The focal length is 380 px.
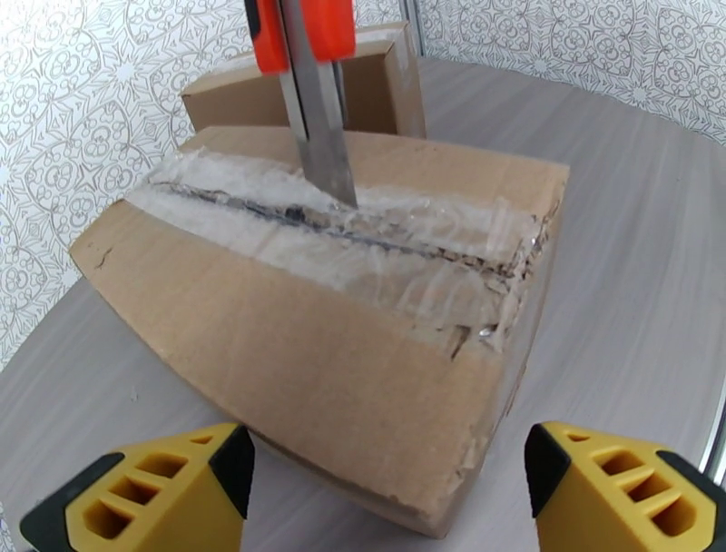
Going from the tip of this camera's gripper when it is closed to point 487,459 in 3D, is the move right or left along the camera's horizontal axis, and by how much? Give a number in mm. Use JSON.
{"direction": "right", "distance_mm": 61}

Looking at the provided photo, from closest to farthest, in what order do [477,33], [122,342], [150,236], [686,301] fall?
[150,236] < [686,301] < [122,342] < [477,33]

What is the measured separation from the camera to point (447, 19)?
0.696m

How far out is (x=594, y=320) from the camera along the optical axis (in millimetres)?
259

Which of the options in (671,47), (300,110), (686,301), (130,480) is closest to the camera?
(130,480)

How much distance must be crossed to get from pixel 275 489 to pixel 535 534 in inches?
6.70

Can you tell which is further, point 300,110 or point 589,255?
point 589,255

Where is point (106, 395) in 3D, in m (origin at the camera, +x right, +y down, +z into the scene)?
(-0.281, 0.132, 0.282)

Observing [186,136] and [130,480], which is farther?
[186,136]

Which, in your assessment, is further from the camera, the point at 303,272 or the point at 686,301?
the point at 686,301

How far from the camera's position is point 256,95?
1.044 feet

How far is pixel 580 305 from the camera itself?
27.1cm

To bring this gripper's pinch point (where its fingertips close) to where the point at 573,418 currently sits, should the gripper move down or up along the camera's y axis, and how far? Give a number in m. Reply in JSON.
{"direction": "down", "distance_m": 0.053}

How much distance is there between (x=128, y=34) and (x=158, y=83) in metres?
0.102

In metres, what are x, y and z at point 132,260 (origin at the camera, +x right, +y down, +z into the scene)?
(-0.115, -0.002, 0.143)

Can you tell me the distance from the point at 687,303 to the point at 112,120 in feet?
2.353

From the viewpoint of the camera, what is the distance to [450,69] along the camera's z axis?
2.144 ft

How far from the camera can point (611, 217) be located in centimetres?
32.8

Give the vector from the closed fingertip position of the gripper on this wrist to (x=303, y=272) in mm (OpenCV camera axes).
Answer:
(-28, -46, 28)

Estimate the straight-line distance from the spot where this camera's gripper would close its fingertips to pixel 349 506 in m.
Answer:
0.154

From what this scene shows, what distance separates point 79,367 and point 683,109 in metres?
0.974

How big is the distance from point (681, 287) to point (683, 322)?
0.039m

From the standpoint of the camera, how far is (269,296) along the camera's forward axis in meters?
0.114

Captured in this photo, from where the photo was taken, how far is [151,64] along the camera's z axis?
41.7 centimetres

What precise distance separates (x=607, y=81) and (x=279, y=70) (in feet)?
2.277

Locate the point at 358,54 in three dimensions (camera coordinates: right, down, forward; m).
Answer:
(-0.023, -0.171, 0.279)

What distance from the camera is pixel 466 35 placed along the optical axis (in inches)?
27.45
